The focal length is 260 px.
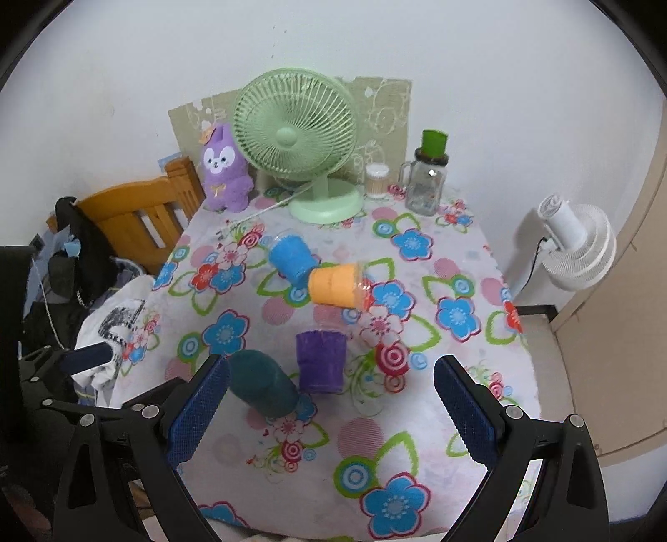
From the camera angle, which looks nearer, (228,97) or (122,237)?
(228,97)

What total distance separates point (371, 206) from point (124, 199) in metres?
0.788

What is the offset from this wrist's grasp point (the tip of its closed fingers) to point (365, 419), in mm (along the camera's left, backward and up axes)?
(-42, -166, -135)

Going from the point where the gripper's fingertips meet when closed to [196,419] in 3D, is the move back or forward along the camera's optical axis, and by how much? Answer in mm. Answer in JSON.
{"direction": "back", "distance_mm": 55}

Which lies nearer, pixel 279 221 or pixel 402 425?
pixel 402 425

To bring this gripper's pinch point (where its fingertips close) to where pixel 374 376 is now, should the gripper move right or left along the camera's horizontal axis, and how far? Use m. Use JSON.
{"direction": "right", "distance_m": 0.057}

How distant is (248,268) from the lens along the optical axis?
47.3cm

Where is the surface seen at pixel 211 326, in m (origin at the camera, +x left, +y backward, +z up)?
(0.202, -0.395, -0.069)

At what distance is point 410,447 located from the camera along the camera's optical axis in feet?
0.871

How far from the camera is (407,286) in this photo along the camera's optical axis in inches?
16.59

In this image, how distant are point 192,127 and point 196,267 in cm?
38.1

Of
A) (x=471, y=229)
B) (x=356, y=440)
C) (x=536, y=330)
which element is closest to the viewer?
(x=356, y=440)

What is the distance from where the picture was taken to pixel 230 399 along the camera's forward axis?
0.318 meters

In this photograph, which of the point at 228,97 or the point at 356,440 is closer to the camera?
the point at 356,440

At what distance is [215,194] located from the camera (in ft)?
1.817

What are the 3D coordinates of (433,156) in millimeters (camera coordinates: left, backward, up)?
(-204, -438, 256)

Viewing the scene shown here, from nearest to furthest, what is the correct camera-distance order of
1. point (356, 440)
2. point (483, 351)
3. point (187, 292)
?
point (356, 440) < point (483, 351) < point (187, 292)

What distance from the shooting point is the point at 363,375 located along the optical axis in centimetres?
33.3

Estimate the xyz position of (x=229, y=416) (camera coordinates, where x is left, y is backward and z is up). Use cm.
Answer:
(14.2, -30.2, -18.2)

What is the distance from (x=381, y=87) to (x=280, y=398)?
61.4 centimetres

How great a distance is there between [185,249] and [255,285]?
0.233m

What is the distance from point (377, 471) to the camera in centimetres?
25.0

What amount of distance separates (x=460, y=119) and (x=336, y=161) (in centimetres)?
36.4

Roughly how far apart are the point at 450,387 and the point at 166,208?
33.73 inches

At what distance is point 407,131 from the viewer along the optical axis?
0.518 metres

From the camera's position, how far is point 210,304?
0.425 metres

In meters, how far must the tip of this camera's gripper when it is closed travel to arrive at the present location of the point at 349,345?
0.241
